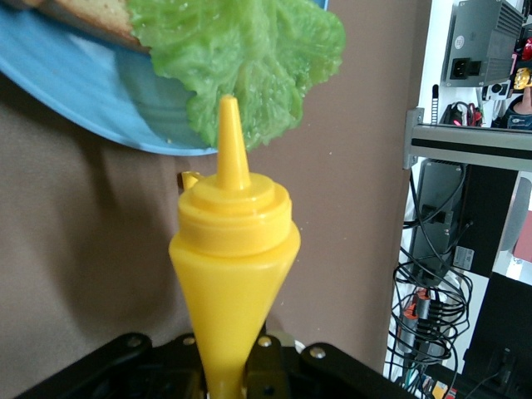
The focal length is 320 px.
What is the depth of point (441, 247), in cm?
56.7
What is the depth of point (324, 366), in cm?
10.2
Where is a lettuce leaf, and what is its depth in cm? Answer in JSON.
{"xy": [261, 51], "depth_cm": 14.7}
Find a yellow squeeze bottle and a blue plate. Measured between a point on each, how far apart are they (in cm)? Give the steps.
Yellow squeeze bottle: pixel (237, 240), depth ~ 9.3 cm
Blue plate: pixel (102, 85), depth ~ 13.3 cm
Gap across the image ~ 8.5 cm
Depth gap = 13.3 - 9.3 = 4.0 cm
Total distance = sqrt(gap across the image**2 + depth gap**2) = sqrt(8.5**2 + 4.0**2) = 9.4 cm
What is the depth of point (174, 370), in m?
0.10
